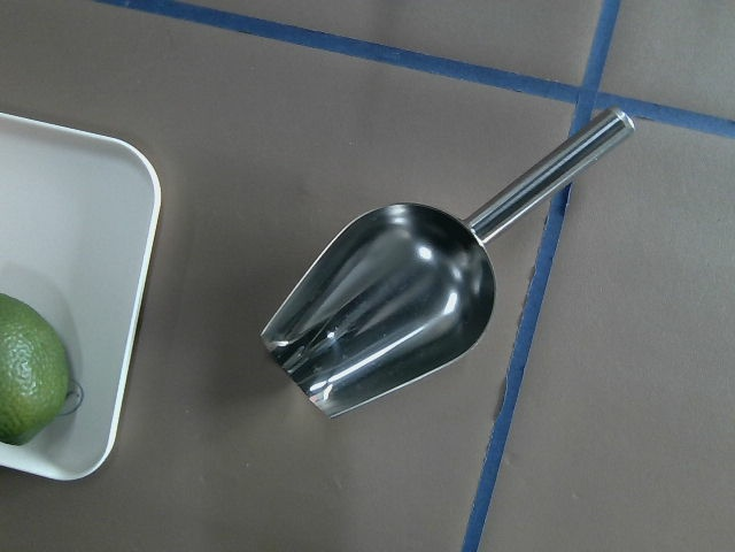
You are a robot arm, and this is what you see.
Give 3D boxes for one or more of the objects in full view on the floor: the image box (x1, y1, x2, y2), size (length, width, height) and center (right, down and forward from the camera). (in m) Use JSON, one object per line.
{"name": "metal scoop", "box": [262, 108, 634, 416], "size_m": [0.227, 0.094, 0.056], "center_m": [0.042, -0.008, 0.305]}

